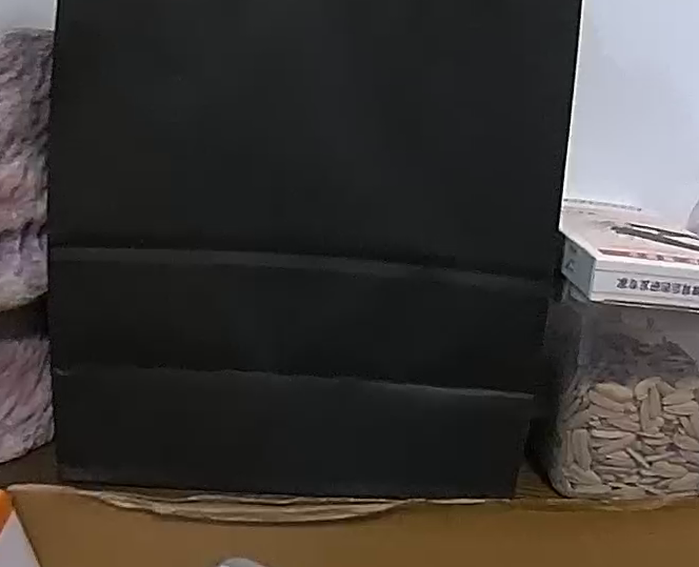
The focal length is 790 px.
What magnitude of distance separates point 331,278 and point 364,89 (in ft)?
0.309

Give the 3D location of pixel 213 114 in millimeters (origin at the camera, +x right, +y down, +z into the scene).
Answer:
(-65, -83, 369)

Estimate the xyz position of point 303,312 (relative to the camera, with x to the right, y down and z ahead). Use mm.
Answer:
(-23, 15, 391)

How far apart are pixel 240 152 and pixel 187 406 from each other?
0.439ft

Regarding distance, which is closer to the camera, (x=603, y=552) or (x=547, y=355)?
(x=603, y=552)

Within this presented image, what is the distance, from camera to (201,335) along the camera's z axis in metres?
0.393

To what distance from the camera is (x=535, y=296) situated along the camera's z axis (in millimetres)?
382

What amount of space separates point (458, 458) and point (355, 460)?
5.5cm

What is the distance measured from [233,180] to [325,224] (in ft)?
0.164

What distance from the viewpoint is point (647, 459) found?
40.8 centimetres

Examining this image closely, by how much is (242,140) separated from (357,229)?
0.071 m

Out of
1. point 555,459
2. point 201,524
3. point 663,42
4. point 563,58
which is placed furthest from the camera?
point 663,42

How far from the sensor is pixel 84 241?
38.1cm

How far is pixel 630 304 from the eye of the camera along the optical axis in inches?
13.57

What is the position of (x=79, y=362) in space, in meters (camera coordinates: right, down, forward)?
(-0.142, 0.038, 0.393)

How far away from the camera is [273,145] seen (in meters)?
0.373

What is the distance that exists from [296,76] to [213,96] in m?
0.040

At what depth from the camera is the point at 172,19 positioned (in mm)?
358

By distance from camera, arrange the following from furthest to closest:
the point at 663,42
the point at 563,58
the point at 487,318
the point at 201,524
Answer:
the point at 663,42 → the point at 487,318 → the point at 563,58 → the point at 201,524

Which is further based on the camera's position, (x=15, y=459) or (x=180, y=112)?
(x=15, y=459)

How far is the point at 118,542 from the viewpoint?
269 mm

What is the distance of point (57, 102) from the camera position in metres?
0.363

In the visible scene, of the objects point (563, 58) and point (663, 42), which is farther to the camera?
point (663, 42)
